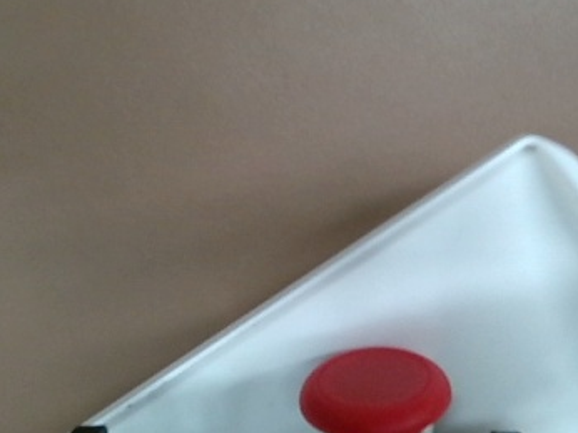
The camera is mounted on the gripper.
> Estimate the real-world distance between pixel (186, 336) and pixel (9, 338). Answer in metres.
Best guess: 0.103m.
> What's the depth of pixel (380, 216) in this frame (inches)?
Roughly 12.8in.
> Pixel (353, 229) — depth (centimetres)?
Roughly 32.8cm from the viewpoint.
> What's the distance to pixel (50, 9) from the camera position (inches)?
Depth: 13.0in.
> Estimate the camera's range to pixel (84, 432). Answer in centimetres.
Roughly 14.7cm from the viewpoint.
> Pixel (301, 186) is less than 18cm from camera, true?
no
